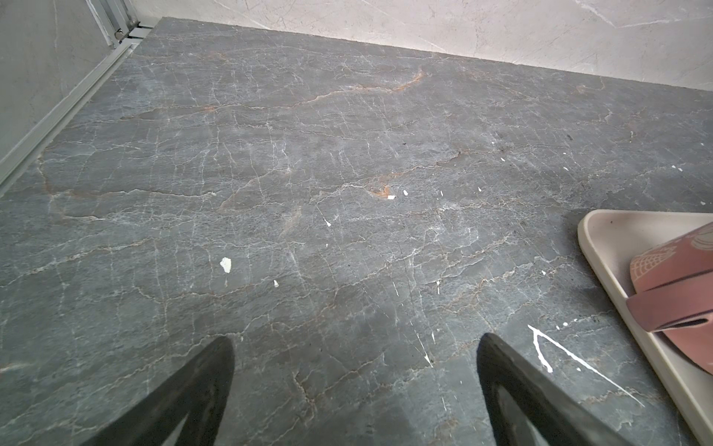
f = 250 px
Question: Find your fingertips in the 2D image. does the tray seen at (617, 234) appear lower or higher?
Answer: Higher

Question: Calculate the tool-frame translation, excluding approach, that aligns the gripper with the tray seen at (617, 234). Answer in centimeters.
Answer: Right: 22.5cm, then down: 2.5cm

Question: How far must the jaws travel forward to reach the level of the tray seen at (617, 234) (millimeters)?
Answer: About 121mm

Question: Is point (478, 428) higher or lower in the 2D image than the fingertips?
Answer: Lower

